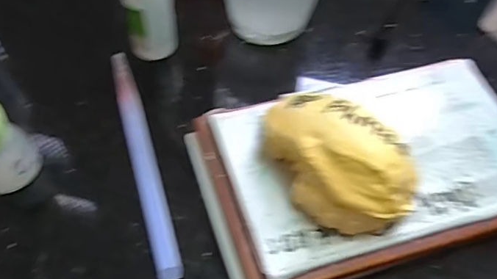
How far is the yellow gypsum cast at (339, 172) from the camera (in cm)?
18.1
